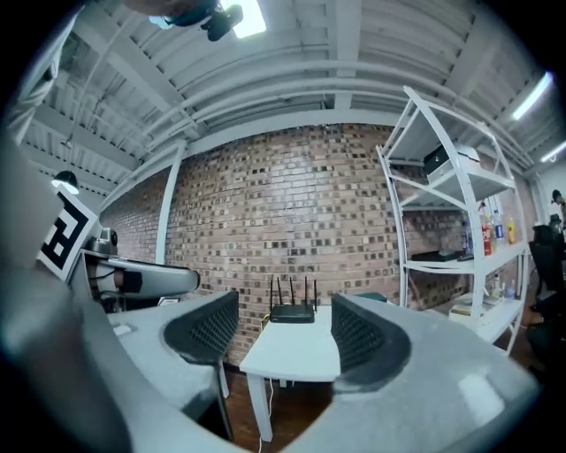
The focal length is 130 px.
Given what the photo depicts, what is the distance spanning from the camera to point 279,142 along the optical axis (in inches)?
45.88

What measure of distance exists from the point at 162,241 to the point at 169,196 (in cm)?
46.8

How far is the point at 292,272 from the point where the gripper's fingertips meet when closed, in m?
0.876

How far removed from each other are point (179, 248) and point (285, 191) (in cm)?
119.7

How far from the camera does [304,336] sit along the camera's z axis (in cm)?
50.8

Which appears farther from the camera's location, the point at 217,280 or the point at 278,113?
the point at 278,113

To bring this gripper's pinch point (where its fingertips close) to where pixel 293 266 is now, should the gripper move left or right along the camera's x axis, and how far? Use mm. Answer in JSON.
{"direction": "right", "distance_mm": 74}

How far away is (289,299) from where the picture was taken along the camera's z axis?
0.903 m

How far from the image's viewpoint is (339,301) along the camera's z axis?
8.1cm

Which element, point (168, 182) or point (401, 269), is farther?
point (168, 182)

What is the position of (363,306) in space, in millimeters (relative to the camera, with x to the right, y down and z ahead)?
(44, 44, 62)

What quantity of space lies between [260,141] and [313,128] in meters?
0.545

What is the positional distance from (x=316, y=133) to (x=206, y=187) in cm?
121.5

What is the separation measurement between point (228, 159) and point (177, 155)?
710 millimetres

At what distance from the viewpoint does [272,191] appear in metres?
1.079

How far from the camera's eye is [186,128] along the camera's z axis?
115.1 centimetres

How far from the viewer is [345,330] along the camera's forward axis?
2.67 inches

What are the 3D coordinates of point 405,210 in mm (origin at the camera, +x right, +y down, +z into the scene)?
(939, -136, 821)

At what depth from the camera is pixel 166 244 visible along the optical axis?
4.013ft

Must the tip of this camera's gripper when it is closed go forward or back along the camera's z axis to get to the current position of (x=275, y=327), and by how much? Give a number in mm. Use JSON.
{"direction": "forward", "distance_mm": 491}

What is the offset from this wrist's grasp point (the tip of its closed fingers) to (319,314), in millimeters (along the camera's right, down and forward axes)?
(227, 480, 618)

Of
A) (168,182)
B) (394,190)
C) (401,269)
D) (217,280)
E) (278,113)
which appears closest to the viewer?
(401,269)

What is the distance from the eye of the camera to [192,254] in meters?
1.126

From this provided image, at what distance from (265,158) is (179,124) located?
1.168 meters

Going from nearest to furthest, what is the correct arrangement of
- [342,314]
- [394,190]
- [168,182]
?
1. [342,314]
2. [394,190]
3. [168,182]

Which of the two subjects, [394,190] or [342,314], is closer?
[342,314]

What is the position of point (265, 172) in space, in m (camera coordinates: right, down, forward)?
(-0.160, -0.492, 1.128)
